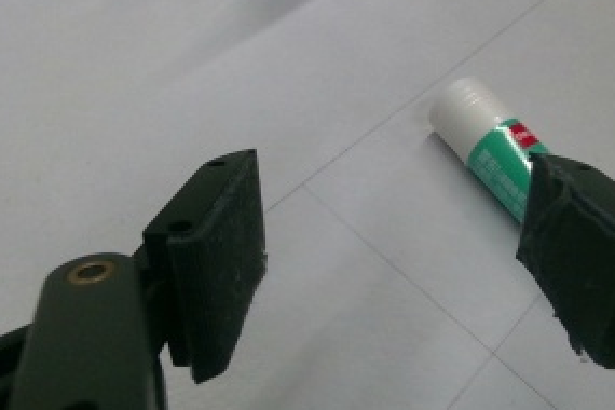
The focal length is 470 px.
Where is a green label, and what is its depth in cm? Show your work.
Pixel: (497, 160)
Edge pixels: (491, 190), (538, 143)
Size in the image = √((538 − 491)² + (190 − 143)²) = 66 px
Physical size ≈ 2.3 cm
Depth = focal length × physical size / size in the image = 470 × 2.3 / 66 = 16.4 cm
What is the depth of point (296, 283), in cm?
16.1
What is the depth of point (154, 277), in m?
0.08
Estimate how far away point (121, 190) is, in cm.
17.5
